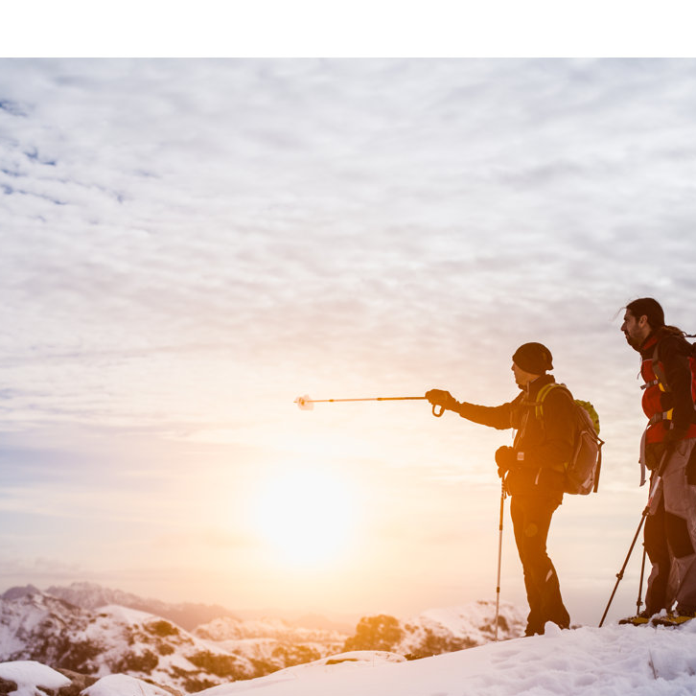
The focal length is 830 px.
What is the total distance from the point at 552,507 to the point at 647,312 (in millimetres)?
1692

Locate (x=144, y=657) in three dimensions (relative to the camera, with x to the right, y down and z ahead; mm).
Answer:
(-7659, 11611, 30459)

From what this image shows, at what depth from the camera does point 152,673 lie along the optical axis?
29.5m

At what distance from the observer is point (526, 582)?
259 inches

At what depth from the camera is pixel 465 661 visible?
19.7ft

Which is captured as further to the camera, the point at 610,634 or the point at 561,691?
the point at 610,634

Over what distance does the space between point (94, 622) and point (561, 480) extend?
98.3ft

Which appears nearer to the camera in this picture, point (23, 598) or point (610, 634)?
point (610, 634)

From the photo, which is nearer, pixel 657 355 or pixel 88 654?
pixel 657 355

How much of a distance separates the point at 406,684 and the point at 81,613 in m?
32.5

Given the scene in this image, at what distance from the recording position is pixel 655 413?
638 centimetres

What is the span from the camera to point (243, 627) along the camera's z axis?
42229 mm

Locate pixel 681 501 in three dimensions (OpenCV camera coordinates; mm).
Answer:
(2469, 1140, 6101)

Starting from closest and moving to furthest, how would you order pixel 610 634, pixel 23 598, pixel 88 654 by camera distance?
pixel 610 634
pixel 88 654
pixel 23 598

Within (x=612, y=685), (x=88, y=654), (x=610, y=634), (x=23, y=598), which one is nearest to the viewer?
(x=612, y=685)

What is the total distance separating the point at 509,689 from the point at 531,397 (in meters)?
2.34

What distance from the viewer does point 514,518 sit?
21.5 ft

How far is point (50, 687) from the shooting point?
28.6 ft

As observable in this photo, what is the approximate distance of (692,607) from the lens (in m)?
6.08

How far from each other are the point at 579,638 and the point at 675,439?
1.63m

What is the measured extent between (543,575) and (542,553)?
191 mm

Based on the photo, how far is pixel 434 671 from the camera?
5931 mm

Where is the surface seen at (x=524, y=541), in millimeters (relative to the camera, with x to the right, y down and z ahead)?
(1385, 1512, 6418)
